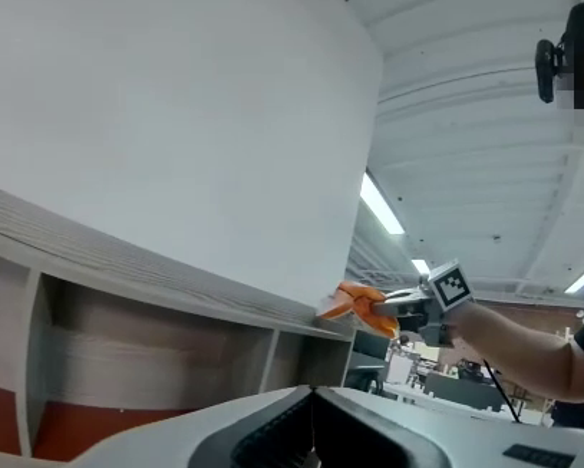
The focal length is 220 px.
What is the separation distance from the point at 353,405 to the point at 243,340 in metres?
0.326

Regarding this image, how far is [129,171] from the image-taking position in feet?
1.010

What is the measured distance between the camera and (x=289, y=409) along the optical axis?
7.5cm

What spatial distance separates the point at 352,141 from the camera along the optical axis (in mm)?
789

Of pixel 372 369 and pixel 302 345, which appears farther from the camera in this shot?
pixel 372 369

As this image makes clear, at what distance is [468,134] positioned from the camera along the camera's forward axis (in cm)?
142.0

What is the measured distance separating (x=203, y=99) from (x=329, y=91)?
0.482 meters

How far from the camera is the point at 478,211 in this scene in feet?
6.859

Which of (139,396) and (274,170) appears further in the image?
(274,170)

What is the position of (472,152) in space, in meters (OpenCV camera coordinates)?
(1.525, -0.779, 1.522)

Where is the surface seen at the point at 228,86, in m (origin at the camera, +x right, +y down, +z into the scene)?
(-0.139, -0.325, 0.441)

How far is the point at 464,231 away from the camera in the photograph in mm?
2521

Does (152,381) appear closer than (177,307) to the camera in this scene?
No

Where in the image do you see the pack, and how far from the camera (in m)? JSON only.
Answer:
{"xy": [358, 303], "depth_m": 0.397}

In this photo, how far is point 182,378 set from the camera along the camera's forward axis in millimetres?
319

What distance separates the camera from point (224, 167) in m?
0.428

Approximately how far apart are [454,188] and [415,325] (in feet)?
7.570

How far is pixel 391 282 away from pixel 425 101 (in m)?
4.022
